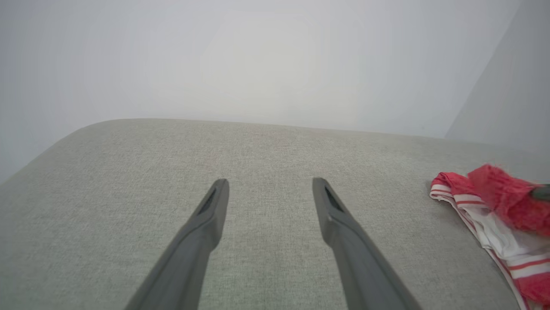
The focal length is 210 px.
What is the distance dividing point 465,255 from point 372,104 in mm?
493

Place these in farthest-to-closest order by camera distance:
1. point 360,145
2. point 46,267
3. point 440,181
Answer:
point 360,145 > point 440,181 > point 46,267

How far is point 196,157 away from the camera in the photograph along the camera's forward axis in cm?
30.2

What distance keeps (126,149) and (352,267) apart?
355mm

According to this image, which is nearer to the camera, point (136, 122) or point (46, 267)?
point (46, 267)

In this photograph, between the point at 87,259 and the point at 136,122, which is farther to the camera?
the point at 136,122

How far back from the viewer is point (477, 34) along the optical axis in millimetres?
536

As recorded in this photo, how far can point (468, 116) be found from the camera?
66.6cm

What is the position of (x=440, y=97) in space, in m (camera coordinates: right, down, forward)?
(0.511, -0.150, 0.632)

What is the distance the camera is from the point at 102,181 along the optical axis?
25.2cm

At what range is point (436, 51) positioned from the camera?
554 millimetres

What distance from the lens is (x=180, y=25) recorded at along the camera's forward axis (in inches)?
18.28

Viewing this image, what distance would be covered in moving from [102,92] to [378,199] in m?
0.66

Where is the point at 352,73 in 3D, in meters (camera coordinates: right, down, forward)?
(0.210, -0.198, 0.565)

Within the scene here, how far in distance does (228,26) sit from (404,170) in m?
0.46

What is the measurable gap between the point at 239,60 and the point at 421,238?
0.50m

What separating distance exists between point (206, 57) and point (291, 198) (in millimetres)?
426

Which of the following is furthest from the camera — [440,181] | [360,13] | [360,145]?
[360,13]

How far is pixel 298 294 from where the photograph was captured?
0.16 metres

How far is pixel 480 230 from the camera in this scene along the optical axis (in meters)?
0.22

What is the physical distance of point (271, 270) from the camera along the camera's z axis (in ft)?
0.58

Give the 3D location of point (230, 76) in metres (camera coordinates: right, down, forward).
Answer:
(-0.114, -0.180, 0.537)
